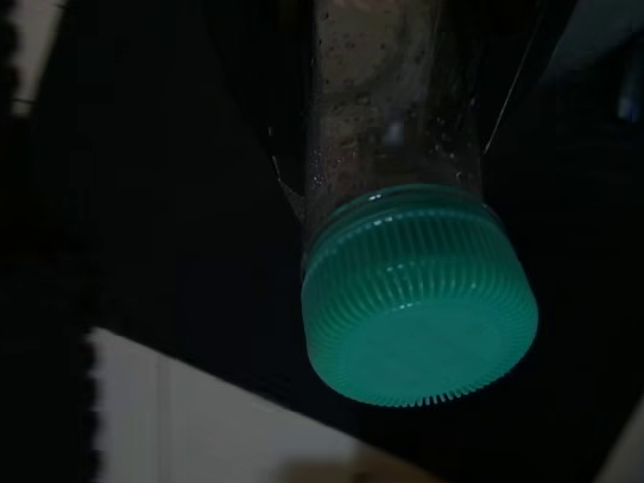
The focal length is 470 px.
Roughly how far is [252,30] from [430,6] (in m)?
0.028

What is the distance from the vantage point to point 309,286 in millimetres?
66

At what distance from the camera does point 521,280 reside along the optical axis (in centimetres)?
6.2

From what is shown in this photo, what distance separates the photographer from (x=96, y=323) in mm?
680

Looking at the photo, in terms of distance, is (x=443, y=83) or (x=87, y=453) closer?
(x=443, y=83)

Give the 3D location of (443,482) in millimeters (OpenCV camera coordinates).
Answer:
(191, 380, 721)

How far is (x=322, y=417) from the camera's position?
69.1 centimetres

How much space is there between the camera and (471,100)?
70mm

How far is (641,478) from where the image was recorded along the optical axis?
74.5cm

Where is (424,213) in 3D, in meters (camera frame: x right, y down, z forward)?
(0.013, -0.004, 0.060)

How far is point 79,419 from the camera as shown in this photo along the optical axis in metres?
0.684

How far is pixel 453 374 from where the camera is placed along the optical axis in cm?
6.9

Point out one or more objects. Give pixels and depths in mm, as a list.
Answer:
- teal cap (418, 307): 59 mm

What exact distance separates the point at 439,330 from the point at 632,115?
687mm

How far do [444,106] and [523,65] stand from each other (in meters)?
0.014

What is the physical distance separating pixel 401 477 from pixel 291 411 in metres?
0.204

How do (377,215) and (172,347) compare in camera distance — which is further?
(172,347)
